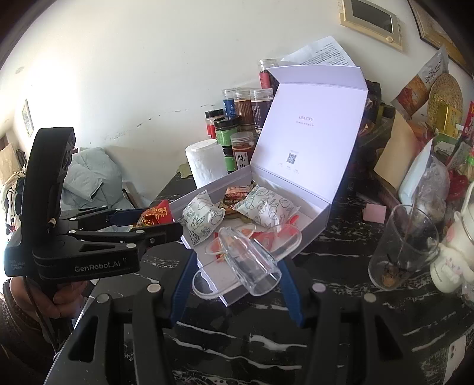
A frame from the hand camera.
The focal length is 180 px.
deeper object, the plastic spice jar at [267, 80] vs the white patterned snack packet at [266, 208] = the plastic spice jar
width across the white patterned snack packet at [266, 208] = 85 mm
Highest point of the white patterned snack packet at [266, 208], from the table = 57 mm
